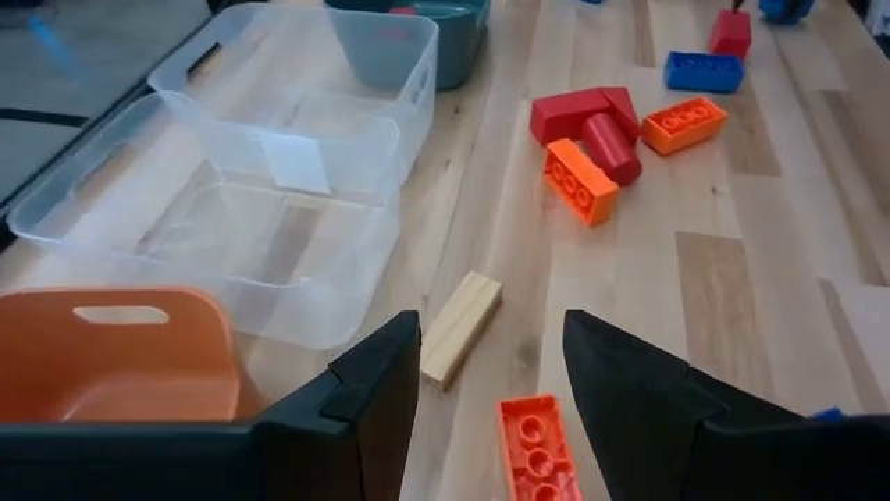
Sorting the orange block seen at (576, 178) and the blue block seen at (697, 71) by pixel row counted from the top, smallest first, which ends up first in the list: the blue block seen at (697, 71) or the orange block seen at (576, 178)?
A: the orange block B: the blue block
B
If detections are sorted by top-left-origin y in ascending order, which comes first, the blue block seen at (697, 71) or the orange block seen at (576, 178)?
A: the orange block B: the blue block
B
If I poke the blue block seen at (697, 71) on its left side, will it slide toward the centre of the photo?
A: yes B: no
B
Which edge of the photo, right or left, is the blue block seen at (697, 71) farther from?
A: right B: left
B
